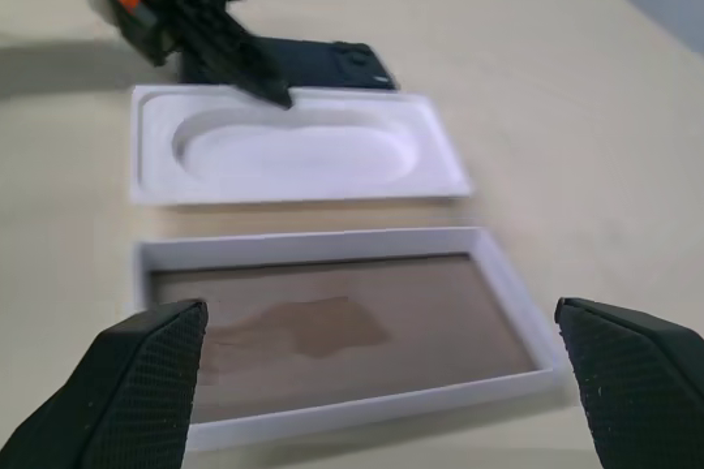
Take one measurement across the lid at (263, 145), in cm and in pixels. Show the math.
Physical size ~ 19.7 cm
Edges: (132, 145), (451, 145)
Size in the image = 451 - 132 = 319 px
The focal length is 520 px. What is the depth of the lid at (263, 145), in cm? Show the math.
Depth = focal length * physical size / size in the image = 520 * 19.7 / 319 = 32.1 cm
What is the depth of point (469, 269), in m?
0.273
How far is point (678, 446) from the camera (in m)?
0.067
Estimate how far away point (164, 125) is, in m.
0.290
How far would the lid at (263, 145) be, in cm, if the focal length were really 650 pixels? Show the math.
Depth = focal length * physical size / size in the image = 650 * 19.7 / 319 = 40.1 cm
